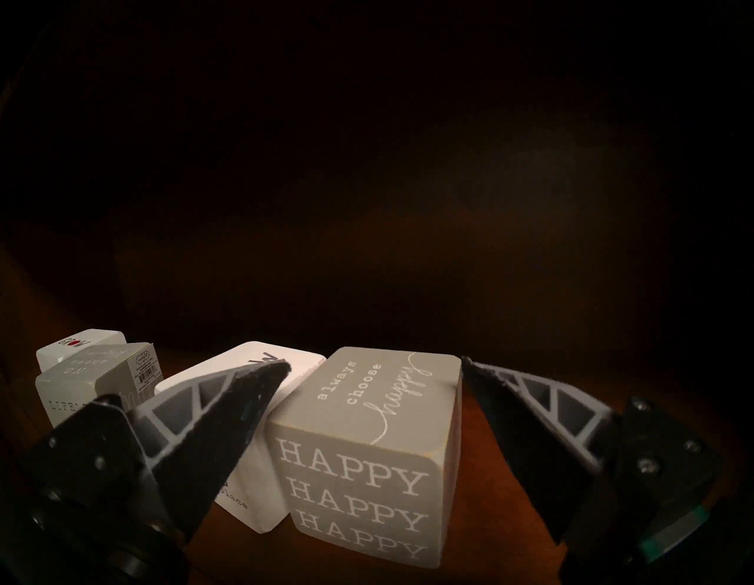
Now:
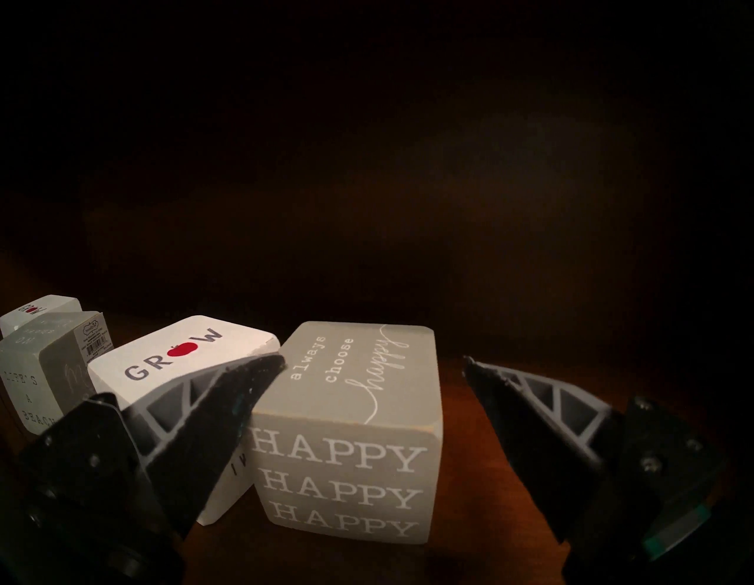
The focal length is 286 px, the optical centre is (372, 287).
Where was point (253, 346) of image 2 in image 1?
[303, 368]
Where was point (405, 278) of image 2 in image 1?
[427, 303]
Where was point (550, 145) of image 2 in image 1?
[552, 175]
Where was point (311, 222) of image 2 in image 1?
[338, 257]
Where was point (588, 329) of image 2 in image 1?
[603, 341]
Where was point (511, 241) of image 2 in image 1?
[524, 264]
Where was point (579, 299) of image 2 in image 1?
[592, 313]
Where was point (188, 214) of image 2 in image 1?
[222, 254]
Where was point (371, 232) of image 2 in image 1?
[394, 262]
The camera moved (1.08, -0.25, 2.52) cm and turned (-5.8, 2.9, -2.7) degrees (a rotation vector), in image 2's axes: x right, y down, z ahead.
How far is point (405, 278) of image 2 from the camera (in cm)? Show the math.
Same point in image 1: (427, 303)
Lens distortion: small
With the camera's turn undone = (427, 303) rotated by (5.8, -2.9, 2.7) degrees = (412, 276)
Shift in x = 412 - 405 = 7 px, too small to triangulate
Estimated depth ≈ 30.0 cm
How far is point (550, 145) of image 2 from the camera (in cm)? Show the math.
Same point in image 1: (552, 175)
Lens distortion: too large to triangulate
Estimated depth ≈ 22.7 cm
